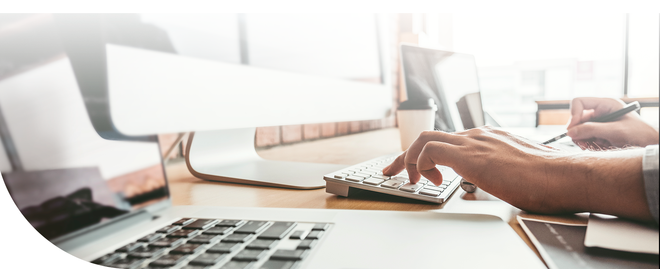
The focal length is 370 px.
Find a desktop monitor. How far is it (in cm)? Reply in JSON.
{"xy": [230, 82], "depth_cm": 46.4}
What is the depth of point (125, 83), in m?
0.360
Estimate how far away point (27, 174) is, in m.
0.304
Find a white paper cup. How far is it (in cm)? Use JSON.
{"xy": [415, 123], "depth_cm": 80.0}
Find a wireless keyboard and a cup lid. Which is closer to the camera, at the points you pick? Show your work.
Wireless keyboard: pixel (389, 184), depth ≈ 46.8 cm
Cup lid: pixel (418, 104), depth ≈ 80.8 cm
Depths: 46.8 < 80.8
Closer: wireless keyboard
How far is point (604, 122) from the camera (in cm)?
77.5
